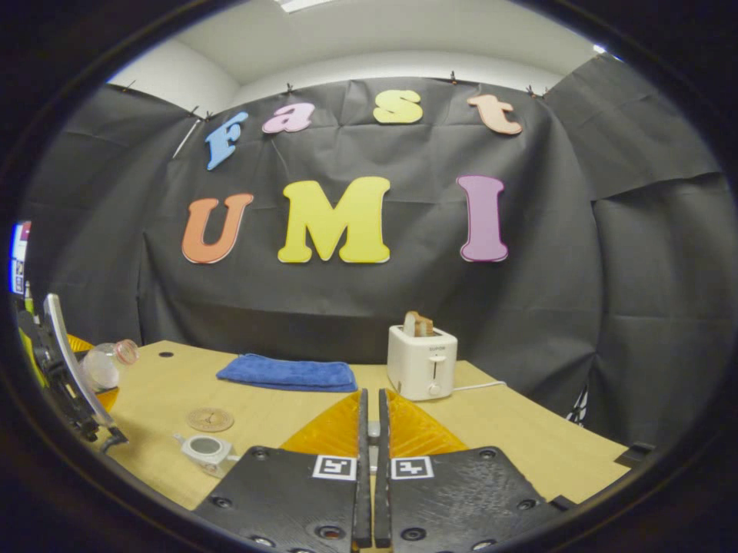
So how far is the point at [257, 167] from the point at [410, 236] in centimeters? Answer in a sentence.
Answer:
The estimated distance from the point at [410, 236] to the point at [257, 167] is 66.9 centimeters.
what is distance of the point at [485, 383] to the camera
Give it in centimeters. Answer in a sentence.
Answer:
The distance between the lens and the point at [485, 383] is 56.1 centimeters.
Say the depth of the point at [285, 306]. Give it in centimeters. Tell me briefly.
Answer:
The camera depth at the point at [285, 306] is 77.8 centimeters.
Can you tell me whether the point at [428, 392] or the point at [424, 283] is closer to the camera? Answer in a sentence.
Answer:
Of the point at [428, 392] and the point at [424, 283], nearest the camera position is the point at [428, 392].
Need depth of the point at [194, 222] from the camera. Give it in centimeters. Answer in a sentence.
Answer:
Relative to the camera, the point at [194, 222] sits at a depth of 84.3 centimeters.
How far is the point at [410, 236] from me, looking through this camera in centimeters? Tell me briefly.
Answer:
The depth of the point at [410, 236] is 74.5 centimeters.
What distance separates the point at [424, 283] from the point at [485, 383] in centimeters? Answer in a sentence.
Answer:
The direct distance between the point at [424, 283] and the point at [485, 383] works out to 36.8 centimeters.
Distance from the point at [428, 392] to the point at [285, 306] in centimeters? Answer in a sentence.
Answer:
The segment joining the point at [285, 306] and the point at [428, 392] has a length of 52.4 centimeters.
